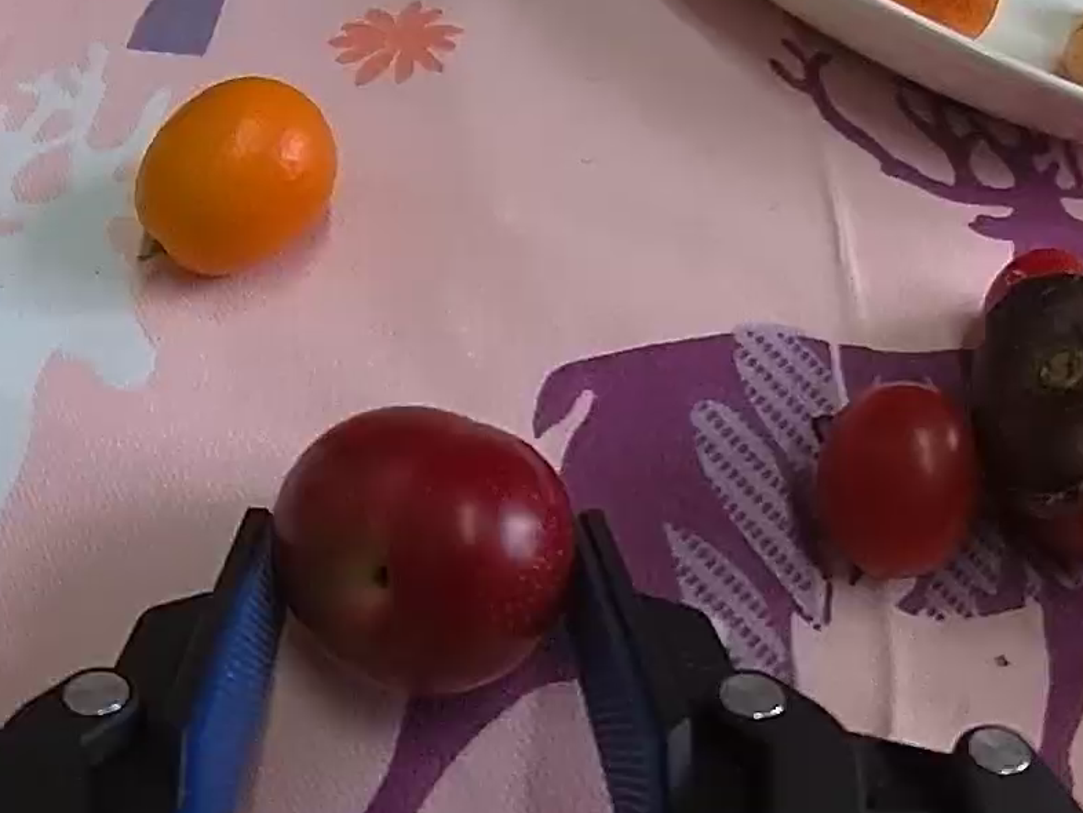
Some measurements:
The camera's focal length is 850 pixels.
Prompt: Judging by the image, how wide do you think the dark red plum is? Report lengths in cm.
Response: 3.9

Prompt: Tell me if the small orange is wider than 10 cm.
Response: no

